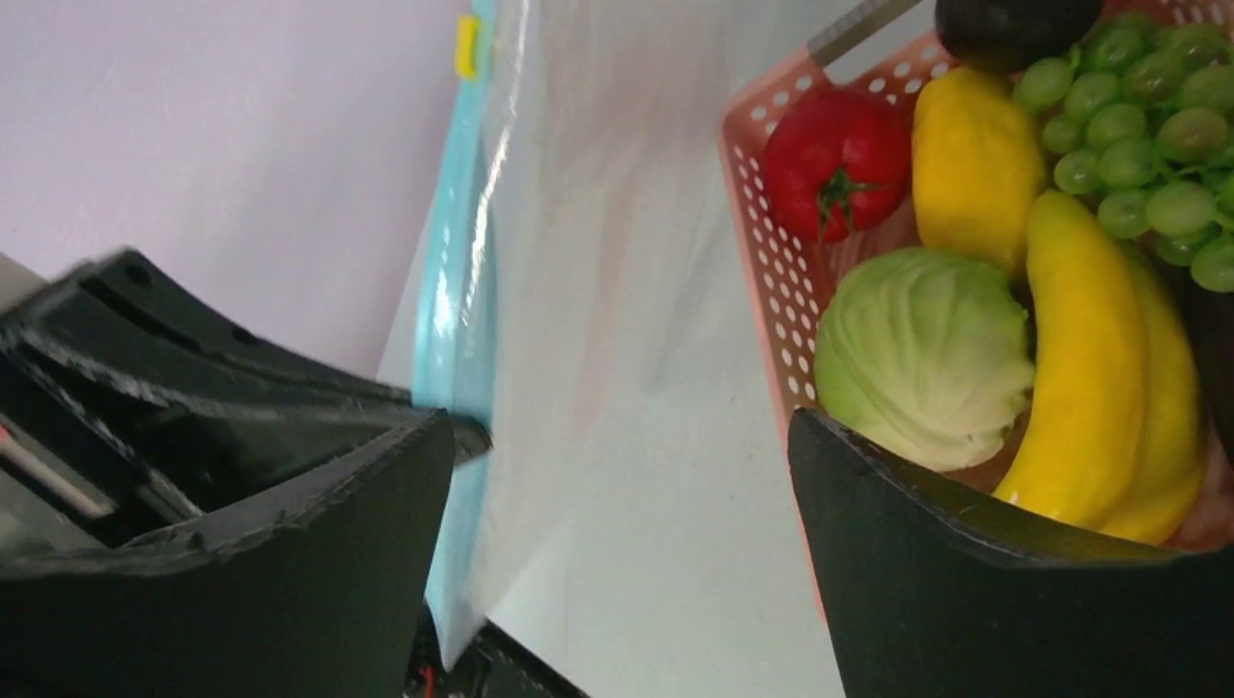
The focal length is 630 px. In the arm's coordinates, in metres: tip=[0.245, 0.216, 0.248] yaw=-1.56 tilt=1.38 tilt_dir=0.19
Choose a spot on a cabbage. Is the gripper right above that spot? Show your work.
Cabbage: at (923, 364)
Spot straight below the gripper: (953, 526)
Gap right in the picture ≈ 0.028 m, after correcting for the viewing angle (in raw pixels, the point is left of the landing spot)
Gap up in the picture ≈ 0.050 m
Picture right, in the arm's axes = (cos(yaw), sin(yaw)) = (cos(-1.56), sin(-1.56)) = (0.011, -1.000)
Picture up, in the arm's axes = (-sin(yaw), cos(yaw)) = (1.000, 0.011)
Move = gap right · picture right + gap up · picture up = 0.028 · (0.011, -1.000) + 0.050 · (1.000, 0.011) = (0.050, -0.027) m
Target = tip + move = (0.245, 0.216) + (0.050, -0.027) = (0.295, 0.189) m
Length of the move = √(0.050² + (-0.027)²) = 0.057 m
Lined up (within 0.02 m)? 0.057 ≥ 0.02, so no
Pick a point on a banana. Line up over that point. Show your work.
Banana: at (1068, 479)
Spot straight below the gripper: (953, 526)
Gap right in the picture ≈ 0.061 m
Gap up in the picture ≈ 0.002 m
Picture right, in the arm's axes = (cos(yaw), sin(yaw)) = (cos(-1.56), sin(-1.56)) = (0.011, -1.000)
Picture up, in the arm's axes = (-sin(yaw), cos(yaw)) = (1.000, 0.011)
Move = gap right · picture right + gap up · picture up = 0.061 · (0.011, -1.000) + 0.002 · (1.000, 0.011) = (0.003, -0.061) m
Target = tip + move = (0.245, 0.216) + (0.003, -0.061) = (0.248, 0.155) m
Length of the move = √(0.003² + (-0.061)²) = 0.061 m
Already lined up (within 0.02 m)? 0.061 ≥ 0.02, so no
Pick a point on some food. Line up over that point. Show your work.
Food: at (837, 167)
Spot straight below the gripper: (953, 526)
Gap right in the picture ≈ 0.002 m
Gap up in the picture ≈ 0.174 m
Picture right, in the arm's axes = (cos(yaw), sin(yaw)) = (cos(-1.56), sin(-1.56)) = (0.011, -1.000)
Picture up, in the arm's axes = (-sin(yaw), cos(yaw)) = (1.000, 0.011)
Move = gap right · picture right + gap up · picture up = 0.002 · (0.011, -1.000) + 0.174 · (1.000, 0.011) = (0.174, 0.000) m
Target = tip + move = (0.245, 0.216) + (0.174, 0.000) = (0.419, 0.216) m
Length of the move = √(0.174² + 0.000²) = 0.174 m
Already lined up (within 0.02 m)? 0.174 ≥ 0.02, so no
